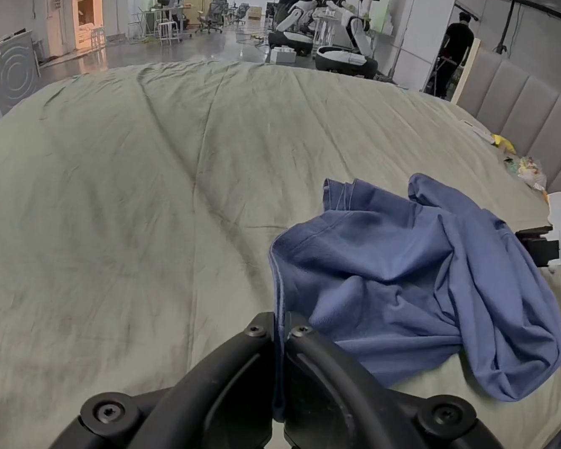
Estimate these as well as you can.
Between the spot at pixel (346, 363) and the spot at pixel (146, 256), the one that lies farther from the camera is the spot at pixel (146, 256).
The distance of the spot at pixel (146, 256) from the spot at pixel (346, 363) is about 203 millimeters.
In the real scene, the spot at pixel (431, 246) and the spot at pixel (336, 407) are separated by 190 millimeters, point to point.
